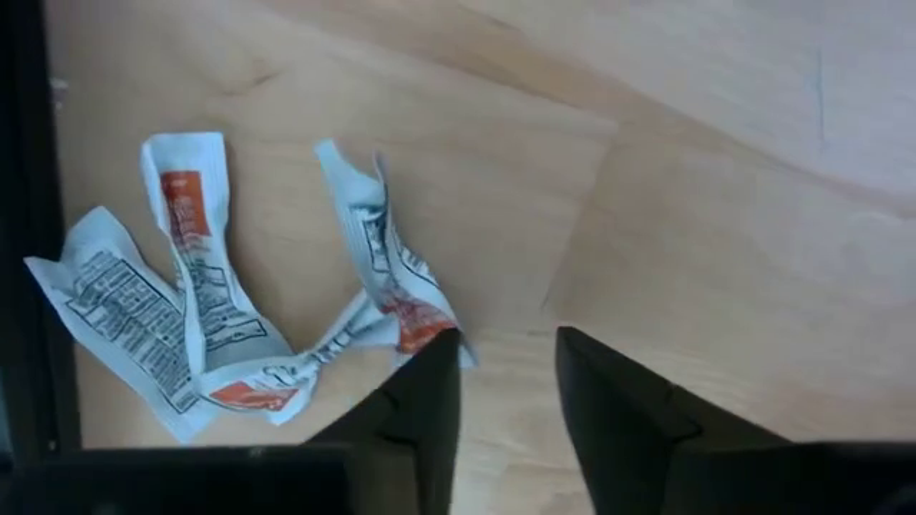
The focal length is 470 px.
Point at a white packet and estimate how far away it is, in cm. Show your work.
Location: (109, 295)
Opposite edges: (66, 241), (208, 421)
Apparent size = √((208 - 66)² + (421 - 241)²) = 229 px
Real size ≈ 5.8 cm
Distance from the camera = focal length × real size / apparent size = 470 × 5.8 / 229 = 11.9 cm
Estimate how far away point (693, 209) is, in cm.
9.9
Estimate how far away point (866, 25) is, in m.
0.082
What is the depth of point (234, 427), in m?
0.136
